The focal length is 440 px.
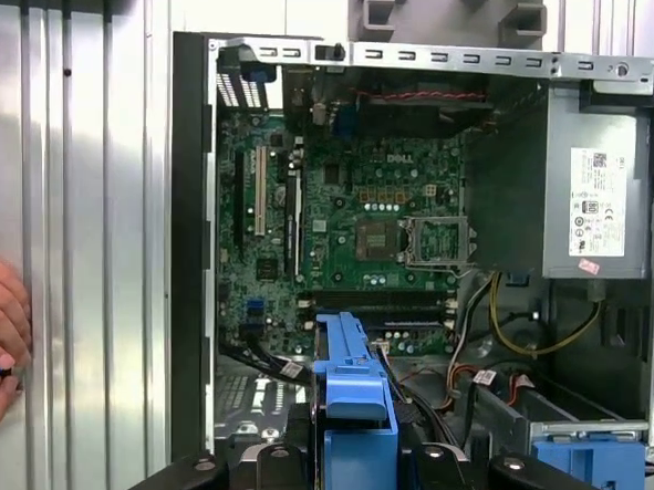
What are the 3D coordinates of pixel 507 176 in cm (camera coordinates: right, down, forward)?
(15.2, -5.8, 37.4)

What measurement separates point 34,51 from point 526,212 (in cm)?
49.0

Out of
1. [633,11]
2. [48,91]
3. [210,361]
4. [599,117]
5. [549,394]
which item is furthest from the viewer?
[633,11]

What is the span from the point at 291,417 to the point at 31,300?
41.7cm

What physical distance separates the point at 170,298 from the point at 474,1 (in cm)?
43.0

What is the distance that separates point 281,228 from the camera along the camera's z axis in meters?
0.44

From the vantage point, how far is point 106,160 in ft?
1.46

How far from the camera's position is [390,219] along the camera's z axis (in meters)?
0.45

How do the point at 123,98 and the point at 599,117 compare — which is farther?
the point at 123,98

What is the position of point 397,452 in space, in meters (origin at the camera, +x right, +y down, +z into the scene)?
(0.021, 0.060, 0.126)

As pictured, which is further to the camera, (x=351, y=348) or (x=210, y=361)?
(x=210, y=361)

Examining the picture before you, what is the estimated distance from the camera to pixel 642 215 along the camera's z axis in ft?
1.05

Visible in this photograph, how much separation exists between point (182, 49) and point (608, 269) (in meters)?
0.33

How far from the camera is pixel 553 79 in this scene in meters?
0.30

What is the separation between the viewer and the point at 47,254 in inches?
17.35

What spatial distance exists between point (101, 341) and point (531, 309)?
0.46m

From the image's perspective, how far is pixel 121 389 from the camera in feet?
1.47

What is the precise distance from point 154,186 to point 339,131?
197 mm

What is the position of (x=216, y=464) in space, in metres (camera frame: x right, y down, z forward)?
(-0.027, 0.054, 0.106)

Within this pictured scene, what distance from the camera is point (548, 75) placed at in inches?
11.89

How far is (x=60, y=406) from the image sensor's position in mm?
442

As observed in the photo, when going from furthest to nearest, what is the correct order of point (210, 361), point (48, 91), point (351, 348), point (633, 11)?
point (633, 11) → point (48, 91) → point (210, 361) → point (351, 348)
